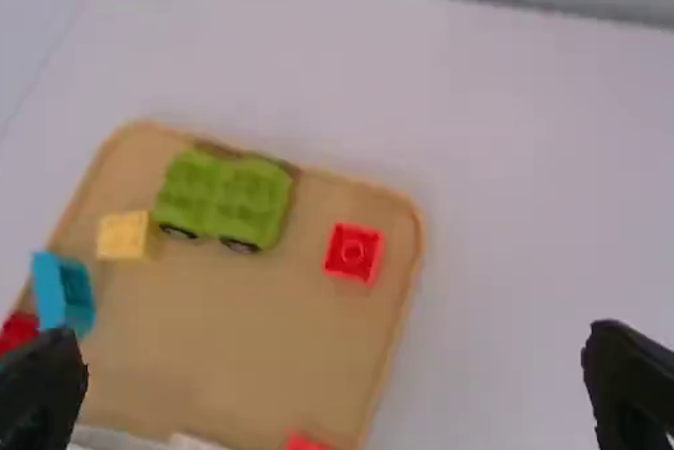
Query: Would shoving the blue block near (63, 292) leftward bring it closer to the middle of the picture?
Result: no
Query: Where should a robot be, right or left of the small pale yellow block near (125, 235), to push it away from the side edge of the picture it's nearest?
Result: left
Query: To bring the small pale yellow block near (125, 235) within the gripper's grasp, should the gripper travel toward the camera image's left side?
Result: yes
